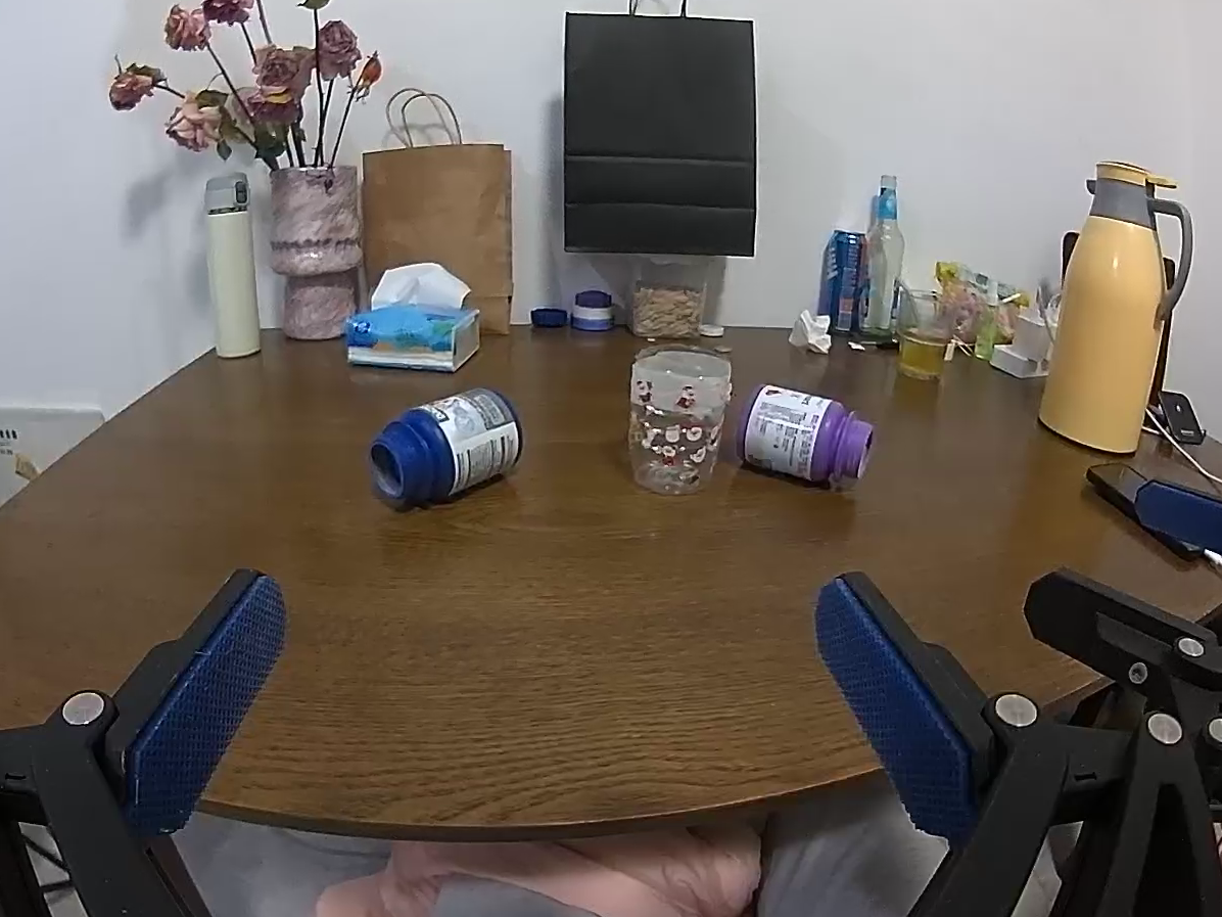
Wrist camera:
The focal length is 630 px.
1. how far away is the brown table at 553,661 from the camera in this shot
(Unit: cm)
27.7 centimetres, roughly.
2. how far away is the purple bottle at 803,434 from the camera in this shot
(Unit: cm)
42.8 centimetres, roughly.
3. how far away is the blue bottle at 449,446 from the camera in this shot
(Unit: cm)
39.4 centimetres, roughly.
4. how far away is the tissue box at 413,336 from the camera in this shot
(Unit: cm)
68.4 centimetres, roughly.
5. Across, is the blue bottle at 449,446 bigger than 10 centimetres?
no
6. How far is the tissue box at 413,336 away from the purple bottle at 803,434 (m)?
Roughly 0.430 metres in a straight line.
